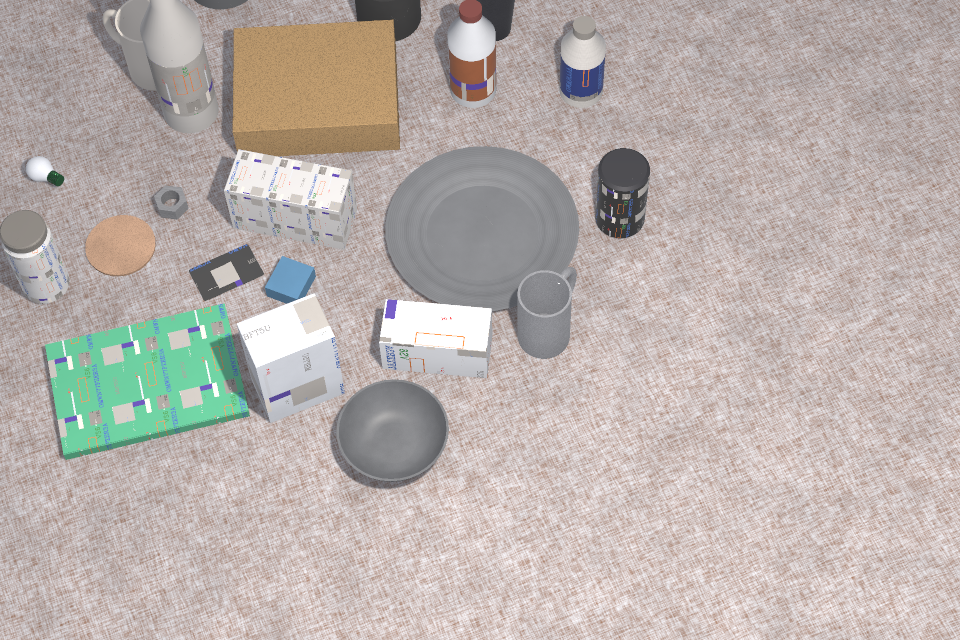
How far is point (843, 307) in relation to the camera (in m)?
2.43

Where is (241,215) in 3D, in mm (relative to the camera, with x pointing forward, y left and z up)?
(2472, 312, 137)

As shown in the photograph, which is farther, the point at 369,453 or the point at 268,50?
the point at 268,50

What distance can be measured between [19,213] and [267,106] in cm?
36.8

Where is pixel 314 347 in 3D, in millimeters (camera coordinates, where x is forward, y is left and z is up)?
(2254, 198, -33)

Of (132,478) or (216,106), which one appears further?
(216,106)

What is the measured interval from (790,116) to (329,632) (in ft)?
3.12

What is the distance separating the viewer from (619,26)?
265.9 centimetres

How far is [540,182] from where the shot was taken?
2519mm

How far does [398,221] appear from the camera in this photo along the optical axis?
249.1 cm

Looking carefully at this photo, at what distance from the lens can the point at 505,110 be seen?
259.2 cm

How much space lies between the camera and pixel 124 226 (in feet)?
8.23

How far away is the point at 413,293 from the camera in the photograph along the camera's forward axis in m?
2.46

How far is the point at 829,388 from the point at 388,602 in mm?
617

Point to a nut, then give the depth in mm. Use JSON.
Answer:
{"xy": [169, 195], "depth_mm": 2524}

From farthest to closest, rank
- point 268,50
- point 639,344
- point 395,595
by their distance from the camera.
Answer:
1. point 268,50
2. point 639,344
3. point 395,595

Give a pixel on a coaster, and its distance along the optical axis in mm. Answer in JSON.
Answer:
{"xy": [120, 245], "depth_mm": 2493}

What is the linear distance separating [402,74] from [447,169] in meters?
0.18

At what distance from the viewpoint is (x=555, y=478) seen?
2.33 metres
